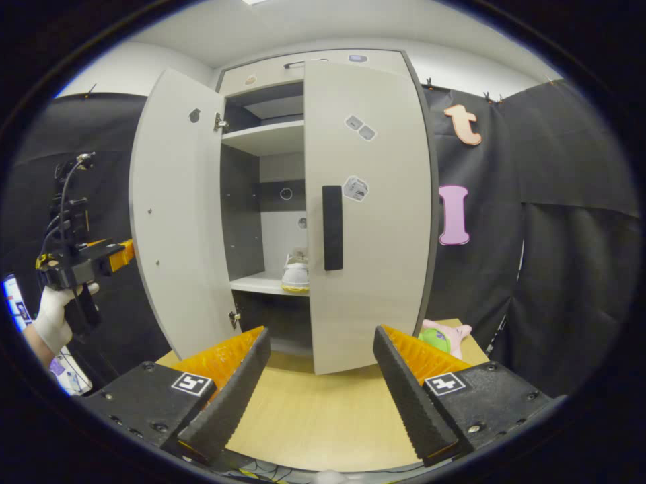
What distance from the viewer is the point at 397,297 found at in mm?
424

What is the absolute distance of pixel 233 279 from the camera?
1.834 feet

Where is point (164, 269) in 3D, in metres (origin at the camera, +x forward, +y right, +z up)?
(0.310, -0.288, -0.054)

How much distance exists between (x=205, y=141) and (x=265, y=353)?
0.510 metres

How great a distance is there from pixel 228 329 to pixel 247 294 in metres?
0.151

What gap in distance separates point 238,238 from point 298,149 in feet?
1.284

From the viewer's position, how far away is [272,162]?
73.2cm

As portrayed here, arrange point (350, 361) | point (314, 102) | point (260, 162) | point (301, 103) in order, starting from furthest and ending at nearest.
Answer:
point (260, 162) → point (301, 103) → point (350, 361) → point (314, 102)

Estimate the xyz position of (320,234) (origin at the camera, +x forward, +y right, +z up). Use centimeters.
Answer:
(37.3, -0.4, 1.5)

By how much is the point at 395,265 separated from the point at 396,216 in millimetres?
108

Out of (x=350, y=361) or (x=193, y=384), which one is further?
(x=350, y=361)

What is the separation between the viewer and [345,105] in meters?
0.328

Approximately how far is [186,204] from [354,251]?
355 millimetres

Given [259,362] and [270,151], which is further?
[270,151]

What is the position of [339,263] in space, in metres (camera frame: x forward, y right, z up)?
(0.371, 0.029, -0.042)

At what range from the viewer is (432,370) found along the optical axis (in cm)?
8.0

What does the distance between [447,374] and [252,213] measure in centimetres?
72.4

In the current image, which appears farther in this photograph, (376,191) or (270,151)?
(270,151)

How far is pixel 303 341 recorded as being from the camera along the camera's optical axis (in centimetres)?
55.4

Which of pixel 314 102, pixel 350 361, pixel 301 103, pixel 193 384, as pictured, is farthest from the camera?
pixel 301 103

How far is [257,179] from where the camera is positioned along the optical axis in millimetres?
724

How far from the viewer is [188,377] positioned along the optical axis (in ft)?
0.205

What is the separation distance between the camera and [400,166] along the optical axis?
14.50 inches
